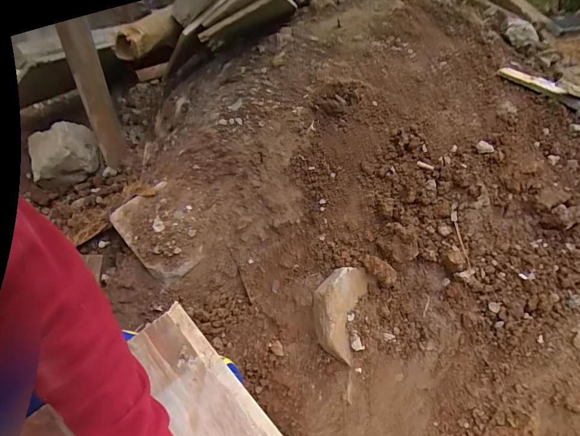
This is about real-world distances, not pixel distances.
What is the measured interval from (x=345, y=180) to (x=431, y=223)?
175 mm

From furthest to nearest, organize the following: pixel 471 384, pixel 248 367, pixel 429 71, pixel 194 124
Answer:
pixel 194 124 → pixel 429 71 → pixel 248 367 → pixel 471 384

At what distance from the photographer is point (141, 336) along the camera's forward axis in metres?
0.450

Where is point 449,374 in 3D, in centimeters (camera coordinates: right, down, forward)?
(24.9, 24.4, 54.2)

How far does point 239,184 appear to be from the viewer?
0.750m

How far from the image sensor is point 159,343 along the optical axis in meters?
0.453

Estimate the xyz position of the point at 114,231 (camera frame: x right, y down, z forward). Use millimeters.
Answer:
(-396, 31, 783)

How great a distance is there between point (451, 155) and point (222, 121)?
49.4 cm

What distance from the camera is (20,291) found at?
0.285m

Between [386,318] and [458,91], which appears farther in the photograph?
[458,91]

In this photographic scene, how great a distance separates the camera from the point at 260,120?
30.96 inches

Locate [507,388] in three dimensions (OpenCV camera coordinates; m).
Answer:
(0.326, 0.256, 0.520)

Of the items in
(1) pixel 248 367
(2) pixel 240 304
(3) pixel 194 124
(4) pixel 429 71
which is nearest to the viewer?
(1) pixel 248 367

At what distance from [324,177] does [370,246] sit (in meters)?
0.164

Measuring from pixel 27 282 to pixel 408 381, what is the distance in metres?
0.515

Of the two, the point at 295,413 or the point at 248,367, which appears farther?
the point at 248,367

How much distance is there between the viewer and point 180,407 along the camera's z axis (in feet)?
1.409

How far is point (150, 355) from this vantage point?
445 mm

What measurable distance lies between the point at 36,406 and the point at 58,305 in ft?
0.638

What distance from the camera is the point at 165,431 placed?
0.375 metres

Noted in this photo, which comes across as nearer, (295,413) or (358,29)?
(295,413)

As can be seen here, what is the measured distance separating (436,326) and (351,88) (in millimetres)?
490

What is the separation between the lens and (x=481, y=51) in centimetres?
83.9
